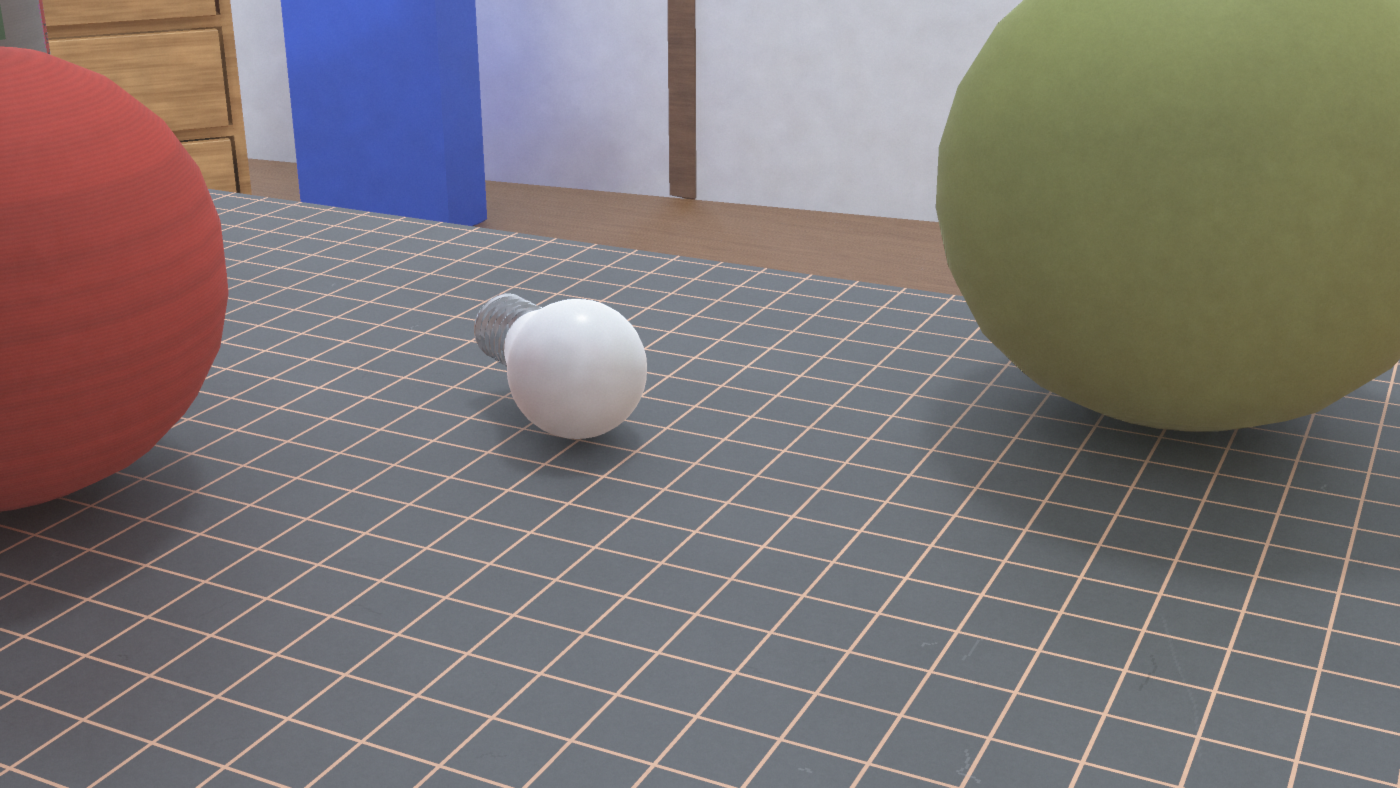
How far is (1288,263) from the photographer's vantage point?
220mm

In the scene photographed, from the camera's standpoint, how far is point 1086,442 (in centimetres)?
25.8

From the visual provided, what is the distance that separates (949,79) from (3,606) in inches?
107.46

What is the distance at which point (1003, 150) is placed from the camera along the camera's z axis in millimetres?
237

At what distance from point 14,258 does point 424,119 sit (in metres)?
2.643

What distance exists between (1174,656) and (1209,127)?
0.073 m

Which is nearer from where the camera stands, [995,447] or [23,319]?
[23,319]

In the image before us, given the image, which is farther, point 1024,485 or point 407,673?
point 1024,485

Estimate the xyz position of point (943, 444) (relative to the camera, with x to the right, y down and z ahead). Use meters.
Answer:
(0.039, 0.008, 0.257)

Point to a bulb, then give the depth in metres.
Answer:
[565,362], 0.246 metres

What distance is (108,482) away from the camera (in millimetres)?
245

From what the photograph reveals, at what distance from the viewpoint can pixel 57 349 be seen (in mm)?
207

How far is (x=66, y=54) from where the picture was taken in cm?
176.4

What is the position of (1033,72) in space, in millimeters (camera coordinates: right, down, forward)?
(49, -47, 235)

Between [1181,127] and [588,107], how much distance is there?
292.3 centimetres

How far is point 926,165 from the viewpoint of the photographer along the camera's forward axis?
2.891m

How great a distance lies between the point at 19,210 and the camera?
0.203 m

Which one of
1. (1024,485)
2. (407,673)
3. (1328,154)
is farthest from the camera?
(1024,485)
